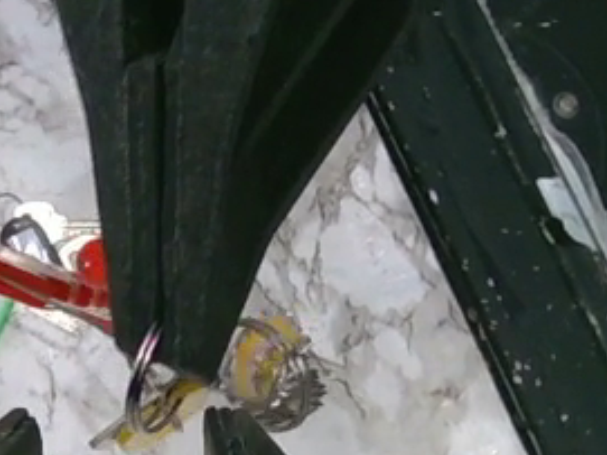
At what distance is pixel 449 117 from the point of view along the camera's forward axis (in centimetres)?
43.9

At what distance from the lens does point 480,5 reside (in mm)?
449

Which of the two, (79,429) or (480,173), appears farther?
(480,173)

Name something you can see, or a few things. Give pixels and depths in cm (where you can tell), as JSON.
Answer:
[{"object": "yellow-headed key", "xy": [162, 413], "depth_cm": 15.0}, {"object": "short chain", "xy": [281, 375]}, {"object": "red strap", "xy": [27, 276]}, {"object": "keyring", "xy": [144, 361]}]

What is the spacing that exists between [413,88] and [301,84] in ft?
0.954

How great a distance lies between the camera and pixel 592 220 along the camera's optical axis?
1.413 feet

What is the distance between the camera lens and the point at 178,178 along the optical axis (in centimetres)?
12.6

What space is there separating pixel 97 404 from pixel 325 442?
4.21 inches

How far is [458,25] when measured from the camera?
0.448 meters

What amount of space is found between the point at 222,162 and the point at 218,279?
0.065 ft

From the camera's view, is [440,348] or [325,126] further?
[440,348]

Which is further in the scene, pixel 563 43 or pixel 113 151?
pixel 563 43

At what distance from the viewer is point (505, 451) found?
40.5 centimetres

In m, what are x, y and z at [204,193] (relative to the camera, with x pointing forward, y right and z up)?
(0.126, -0.014, 0.005)

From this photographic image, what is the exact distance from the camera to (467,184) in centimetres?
43.2

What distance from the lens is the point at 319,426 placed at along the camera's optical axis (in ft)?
1.315

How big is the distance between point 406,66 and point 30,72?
183mm

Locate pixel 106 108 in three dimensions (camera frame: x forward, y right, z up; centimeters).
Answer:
(12.5, -2.8, 1.7)
